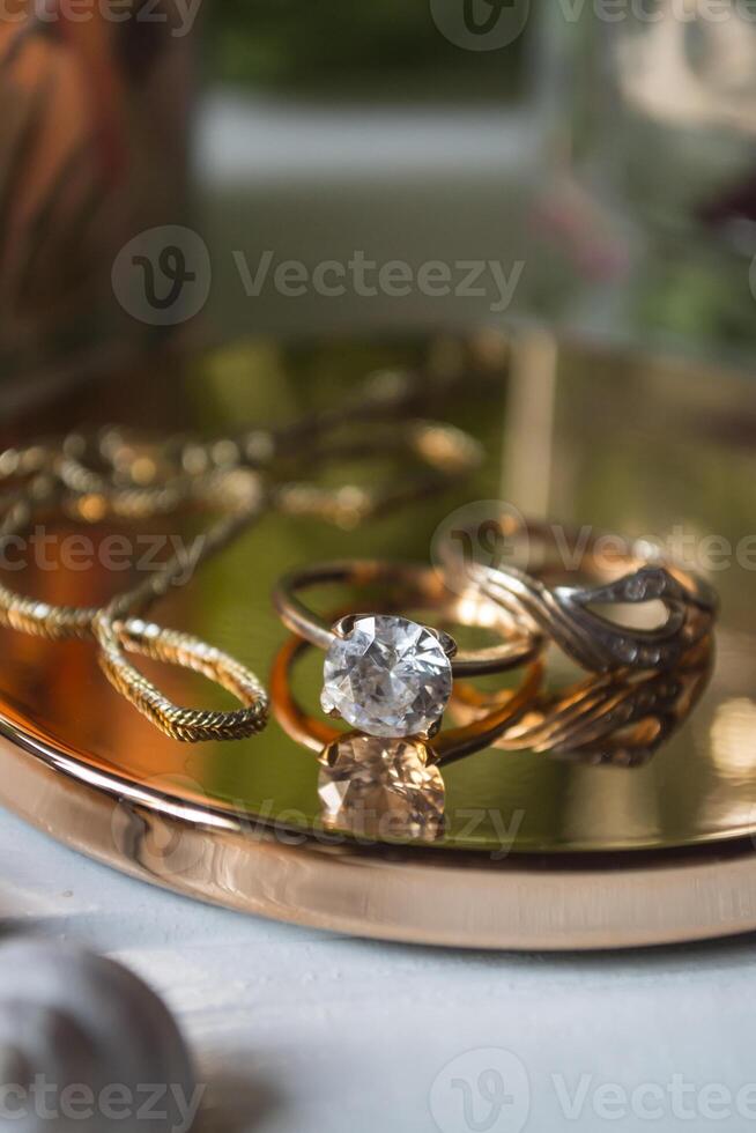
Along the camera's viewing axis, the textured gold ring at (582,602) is 167 mm out.
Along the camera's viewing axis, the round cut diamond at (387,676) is 155 mm out.
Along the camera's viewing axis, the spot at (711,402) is 220 mm out.
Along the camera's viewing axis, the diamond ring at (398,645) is 156 mm out.
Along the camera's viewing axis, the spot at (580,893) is 147 mm out.
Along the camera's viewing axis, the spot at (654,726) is 164 mm out.
